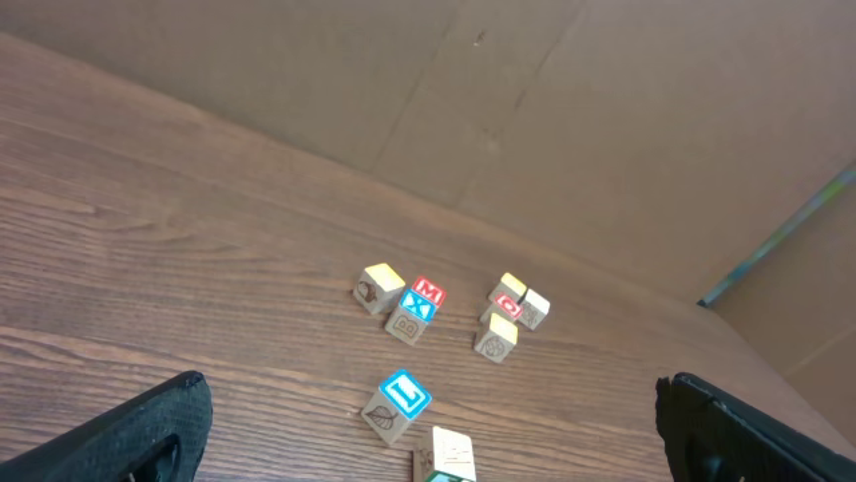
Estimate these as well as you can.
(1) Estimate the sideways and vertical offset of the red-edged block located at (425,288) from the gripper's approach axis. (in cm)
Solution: 0.3 cm to the left, then 14.4 cm down
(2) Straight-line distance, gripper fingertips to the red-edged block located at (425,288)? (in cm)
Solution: approx. 30.8 cm
